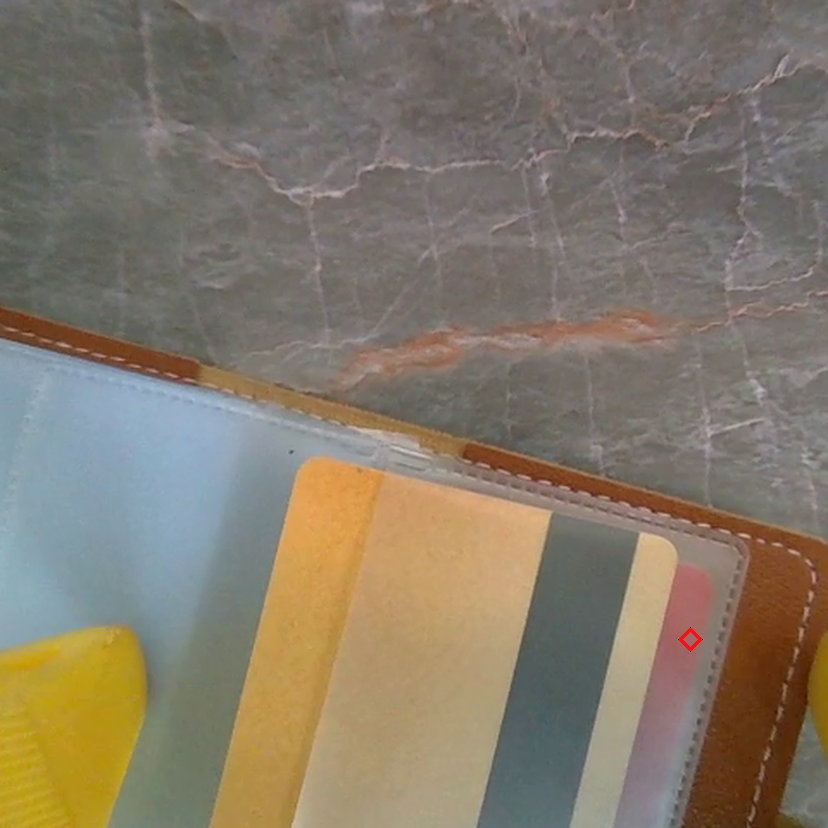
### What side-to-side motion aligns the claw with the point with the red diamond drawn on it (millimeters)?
right: 34

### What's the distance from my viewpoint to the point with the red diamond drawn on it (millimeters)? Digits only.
108

